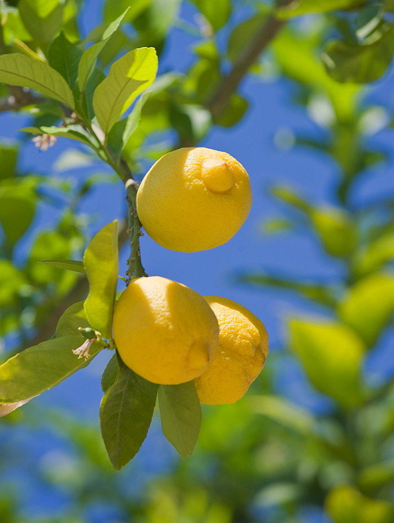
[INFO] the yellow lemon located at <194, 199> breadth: 6 cm.
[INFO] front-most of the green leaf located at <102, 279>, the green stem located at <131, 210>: The green leaf.
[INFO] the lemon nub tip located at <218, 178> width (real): 2 cm.
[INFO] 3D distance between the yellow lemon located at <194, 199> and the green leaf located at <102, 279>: 8 cm.
